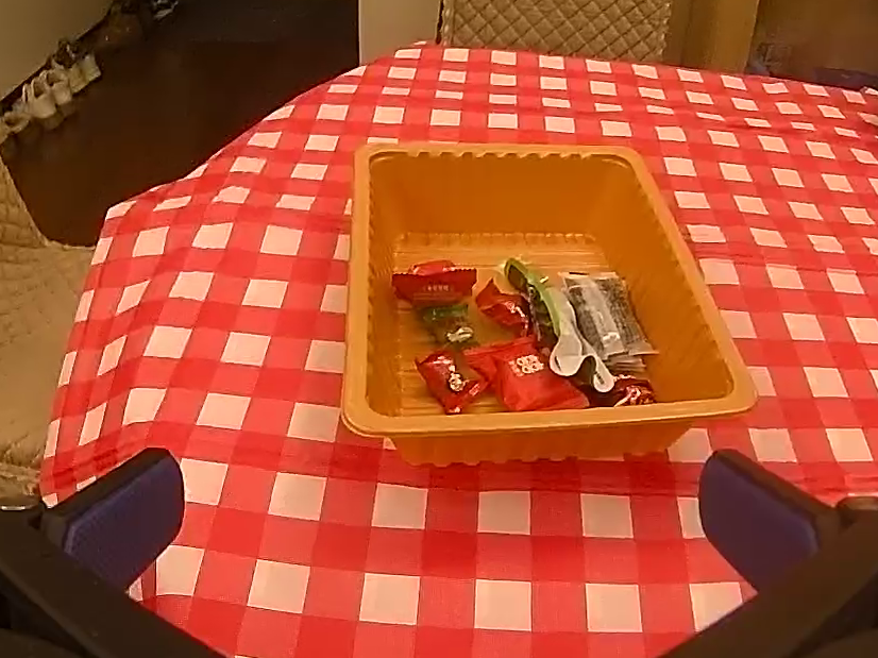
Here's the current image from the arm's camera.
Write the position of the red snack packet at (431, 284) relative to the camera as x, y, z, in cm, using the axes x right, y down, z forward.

(-0.7, 1.5, 49.4)

